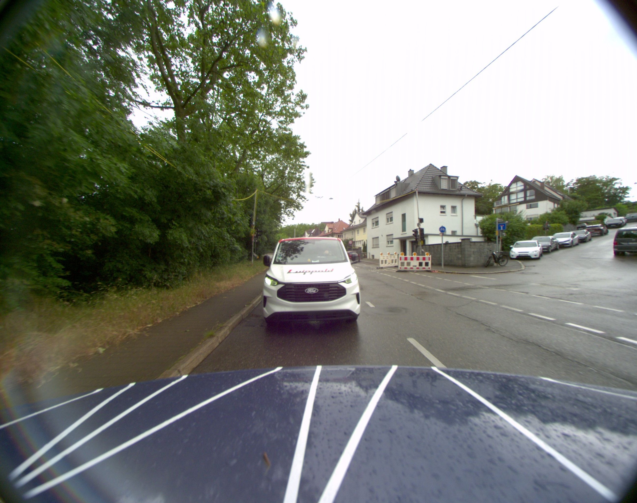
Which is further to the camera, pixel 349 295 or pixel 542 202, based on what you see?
pixel 542 202

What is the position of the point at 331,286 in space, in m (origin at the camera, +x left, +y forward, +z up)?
(-0.22, 4.01, -0.59)

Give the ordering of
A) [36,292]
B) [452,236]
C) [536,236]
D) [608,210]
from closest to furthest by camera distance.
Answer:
1. [36,292]
2. [452,236]
3. [536,236]
4. [608,210]

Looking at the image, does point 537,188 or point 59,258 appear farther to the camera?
point 537,188

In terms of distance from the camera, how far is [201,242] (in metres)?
7.21

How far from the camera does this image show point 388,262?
18.5m

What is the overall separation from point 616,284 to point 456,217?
18.2 meters

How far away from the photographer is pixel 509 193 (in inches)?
2108

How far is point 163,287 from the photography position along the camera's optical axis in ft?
24.6

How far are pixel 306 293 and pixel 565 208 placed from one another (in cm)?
5106

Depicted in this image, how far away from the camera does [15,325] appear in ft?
12.3

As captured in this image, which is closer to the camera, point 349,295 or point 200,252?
point 349,295

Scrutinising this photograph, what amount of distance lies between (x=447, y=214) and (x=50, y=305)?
29.2m

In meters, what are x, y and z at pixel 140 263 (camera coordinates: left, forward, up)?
(5.45, 6.81, -0.28)

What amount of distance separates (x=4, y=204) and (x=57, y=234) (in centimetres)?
196

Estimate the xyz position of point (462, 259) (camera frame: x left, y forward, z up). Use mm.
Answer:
(-9651, 15145, -400)

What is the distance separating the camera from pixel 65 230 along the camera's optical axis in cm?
360

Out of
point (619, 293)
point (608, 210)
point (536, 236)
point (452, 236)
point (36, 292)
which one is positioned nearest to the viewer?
point (36, 292)

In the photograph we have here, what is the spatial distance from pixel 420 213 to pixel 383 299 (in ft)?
66.4

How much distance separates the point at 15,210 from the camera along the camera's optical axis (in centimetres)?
297

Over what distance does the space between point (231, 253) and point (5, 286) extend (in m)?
6.99

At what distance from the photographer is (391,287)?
961 centimetres

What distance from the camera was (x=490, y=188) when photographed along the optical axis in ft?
237
